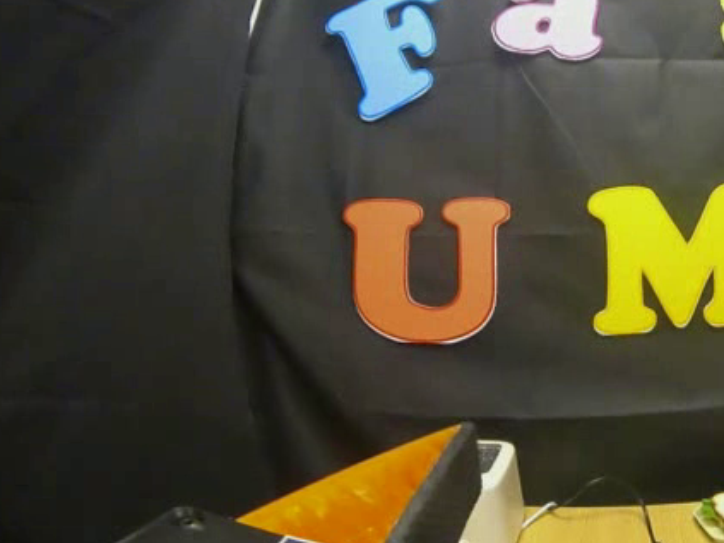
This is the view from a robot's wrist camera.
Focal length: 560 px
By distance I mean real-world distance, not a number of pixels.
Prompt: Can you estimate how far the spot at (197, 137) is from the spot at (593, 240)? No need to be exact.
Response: Approximately 79 centimeters.

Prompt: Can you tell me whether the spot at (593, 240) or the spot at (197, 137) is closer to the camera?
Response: The spot at (593, 240).

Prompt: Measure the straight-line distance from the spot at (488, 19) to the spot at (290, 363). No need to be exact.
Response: Approximately 87 centimeters.

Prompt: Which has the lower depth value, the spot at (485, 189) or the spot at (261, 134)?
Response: The spot at (485, 189).

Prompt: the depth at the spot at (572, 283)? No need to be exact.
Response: Approximately 89 centimeters.

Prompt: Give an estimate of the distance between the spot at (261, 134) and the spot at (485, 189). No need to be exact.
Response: Approximately 49 centimeters.

